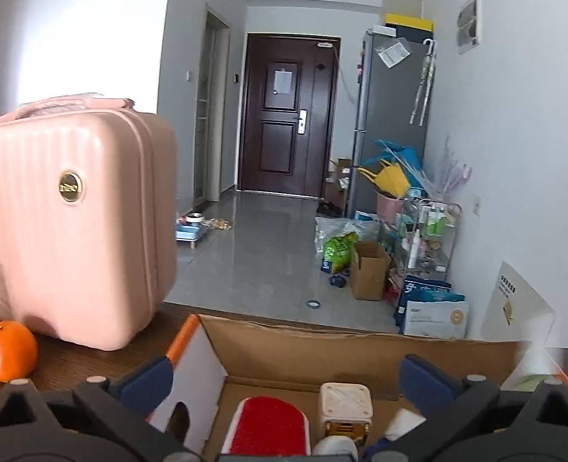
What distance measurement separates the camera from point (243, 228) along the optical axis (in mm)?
3276

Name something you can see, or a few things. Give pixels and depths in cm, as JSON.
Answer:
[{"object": "orange", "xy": [8, 351], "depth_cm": 24.2}, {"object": "red brush", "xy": [268, 427], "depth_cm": 21.6}, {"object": "tabletop", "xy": [61, 367], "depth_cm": 28.7}, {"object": "beige cube", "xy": [345, 405], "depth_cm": 24.6}, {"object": "cardboard box", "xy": [337, 348], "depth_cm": 29.0}]

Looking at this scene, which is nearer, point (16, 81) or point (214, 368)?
point (214, 368)

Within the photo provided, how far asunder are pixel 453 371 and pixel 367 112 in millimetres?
2628

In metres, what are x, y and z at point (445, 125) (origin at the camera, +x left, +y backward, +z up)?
(-1.066, -2.133, 0.727)

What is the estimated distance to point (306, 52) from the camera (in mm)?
4085

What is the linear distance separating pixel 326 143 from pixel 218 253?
2383mm

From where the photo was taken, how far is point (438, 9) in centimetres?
224.9

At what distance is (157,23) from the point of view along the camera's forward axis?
216.3 centimetres

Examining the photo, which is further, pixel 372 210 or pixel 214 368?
pixel 372 210

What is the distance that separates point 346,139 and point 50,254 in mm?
4345

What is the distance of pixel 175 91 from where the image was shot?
2.611 metres

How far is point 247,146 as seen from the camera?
4538 millimetres

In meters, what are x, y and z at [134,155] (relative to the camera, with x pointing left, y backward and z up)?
(0.126, -0.281, 0.066)

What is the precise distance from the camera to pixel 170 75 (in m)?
2.473

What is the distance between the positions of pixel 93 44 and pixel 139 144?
9.101ft

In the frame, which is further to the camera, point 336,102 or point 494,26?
point 336,102

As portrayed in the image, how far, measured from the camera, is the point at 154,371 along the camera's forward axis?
0.113m
